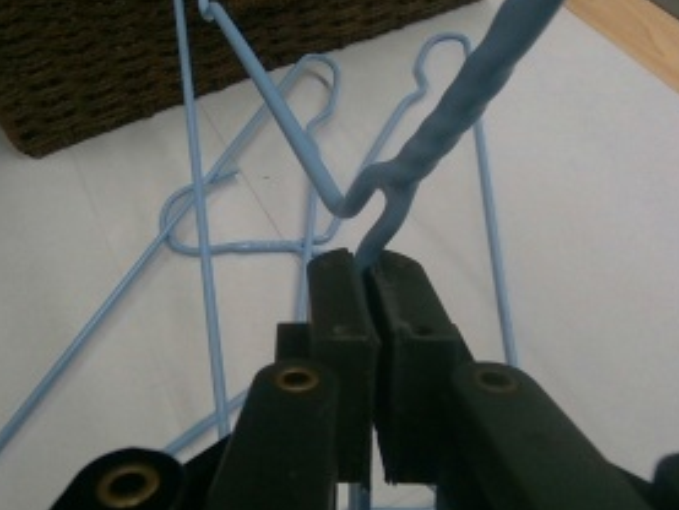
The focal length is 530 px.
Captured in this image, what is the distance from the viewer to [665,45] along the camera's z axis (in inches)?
17.55

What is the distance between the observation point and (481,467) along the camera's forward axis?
60 millimetres

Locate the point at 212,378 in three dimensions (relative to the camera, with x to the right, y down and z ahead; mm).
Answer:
(-65, 63, 264)

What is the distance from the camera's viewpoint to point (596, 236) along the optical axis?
1.049 feet

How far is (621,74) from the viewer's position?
0.394 m

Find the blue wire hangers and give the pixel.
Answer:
(312, 155)

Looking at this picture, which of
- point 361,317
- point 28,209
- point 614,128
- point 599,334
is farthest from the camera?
point 614,128

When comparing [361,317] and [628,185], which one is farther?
[628,185]

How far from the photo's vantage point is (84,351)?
10.60 inches

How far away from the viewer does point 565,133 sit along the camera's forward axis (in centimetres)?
36.2

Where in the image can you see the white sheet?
(650, 256)

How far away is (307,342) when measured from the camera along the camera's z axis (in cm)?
8.6

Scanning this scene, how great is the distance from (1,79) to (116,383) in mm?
182

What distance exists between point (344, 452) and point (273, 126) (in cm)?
30.8

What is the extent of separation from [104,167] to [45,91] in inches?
2.14

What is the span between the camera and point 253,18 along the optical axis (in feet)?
1.137

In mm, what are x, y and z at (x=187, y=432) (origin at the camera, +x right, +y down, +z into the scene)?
(-73, 85, 249)

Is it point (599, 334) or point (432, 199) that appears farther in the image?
point (432, 199)

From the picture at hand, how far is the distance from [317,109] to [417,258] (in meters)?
0.134
